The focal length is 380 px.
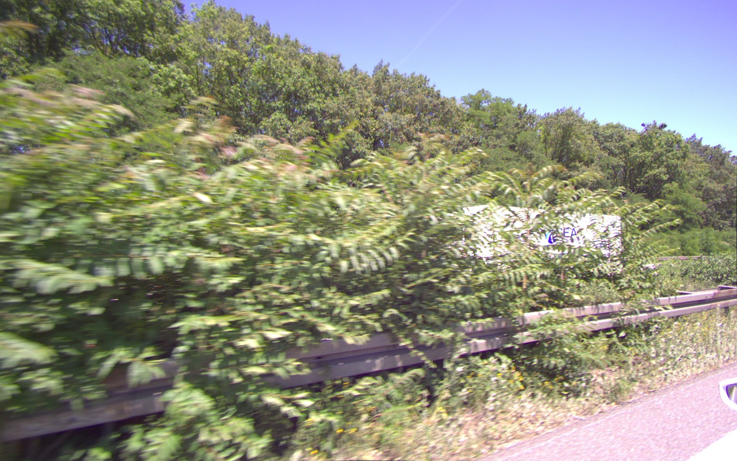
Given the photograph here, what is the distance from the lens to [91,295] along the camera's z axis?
215 centimetres

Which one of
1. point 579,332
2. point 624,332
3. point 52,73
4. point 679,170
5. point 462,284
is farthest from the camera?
point 679,170

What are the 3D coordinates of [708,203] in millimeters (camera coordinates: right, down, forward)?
(61330, -5266, 68764)

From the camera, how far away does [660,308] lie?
5.46 m

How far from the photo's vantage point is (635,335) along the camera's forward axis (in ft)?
15.2

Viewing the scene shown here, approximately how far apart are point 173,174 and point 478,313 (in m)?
2.75

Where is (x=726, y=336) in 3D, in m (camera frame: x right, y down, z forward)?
(5.15, 1.44, 5.48)

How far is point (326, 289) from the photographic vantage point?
103 inches

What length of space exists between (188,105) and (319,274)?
1295mm

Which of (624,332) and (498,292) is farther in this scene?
(624,332)

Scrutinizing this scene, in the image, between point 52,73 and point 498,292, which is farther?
point 498,292

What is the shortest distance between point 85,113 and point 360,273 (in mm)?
1975

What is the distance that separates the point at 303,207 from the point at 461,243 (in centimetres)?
158

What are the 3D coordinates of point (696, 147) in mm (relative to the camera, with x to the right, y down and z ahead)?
(62582, -15929, 72841)

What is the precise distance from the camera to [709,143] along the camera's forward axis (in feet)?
232

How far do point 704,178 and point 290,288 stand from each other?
91826 mm

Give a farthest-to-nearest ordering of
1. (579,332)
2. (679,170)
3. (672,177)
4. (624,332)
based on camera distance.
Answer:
(672,177) → (679,170) → (624,332) → (579,332)

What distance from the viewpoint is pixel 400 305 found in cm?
303

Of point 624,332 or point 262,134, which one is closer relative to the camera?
point 262,134

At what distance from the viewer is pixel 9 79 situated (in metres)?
2.28

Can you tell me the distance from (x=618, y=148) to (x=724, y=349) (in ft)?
264

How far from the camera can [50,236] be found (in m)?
1.76

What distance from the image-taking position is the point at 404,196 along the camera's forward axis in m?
3.25
